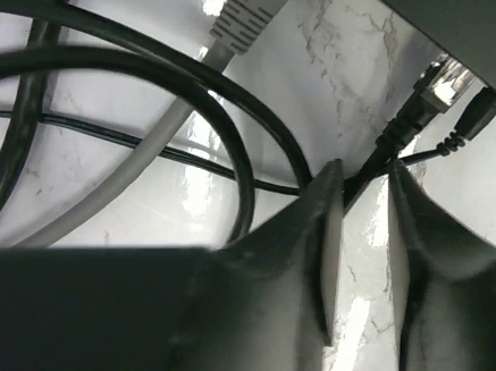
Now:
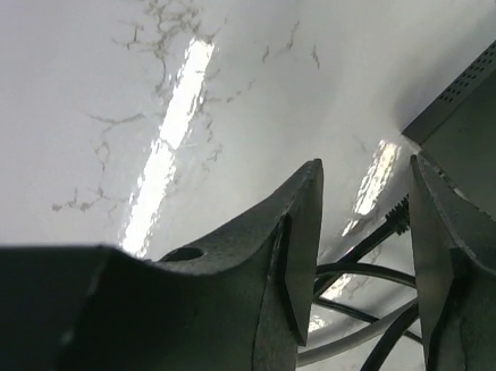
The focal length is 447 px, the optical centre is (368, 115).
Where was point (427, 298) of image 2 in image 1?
on the gripper
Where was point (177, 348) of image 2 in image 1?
on the gripper
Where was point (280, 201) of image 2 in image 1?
on the gripper
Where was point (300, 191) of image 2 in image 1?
on the gripper
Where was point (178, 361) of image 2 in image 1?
on the gripper
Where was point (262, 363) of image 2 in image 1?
on the gripper
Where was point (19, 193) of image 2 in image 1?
out of view
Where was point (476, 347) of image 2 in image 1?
on the gripper
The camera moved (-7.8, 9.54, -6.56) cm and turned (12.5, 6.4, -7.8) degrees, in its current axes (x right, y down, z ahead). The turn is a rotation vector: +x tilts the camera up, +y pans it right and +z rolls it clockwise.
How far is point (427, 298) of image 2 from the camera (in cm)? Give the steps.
In image 1: it moves with the camera, so can't triangulate
Estimated depth ≈ 10.1 cm
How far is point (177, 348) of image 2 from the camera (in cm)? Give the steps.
In image 1: it moves with the camera, so can't triangulate
Estimated depth ≈ 4.5 cm
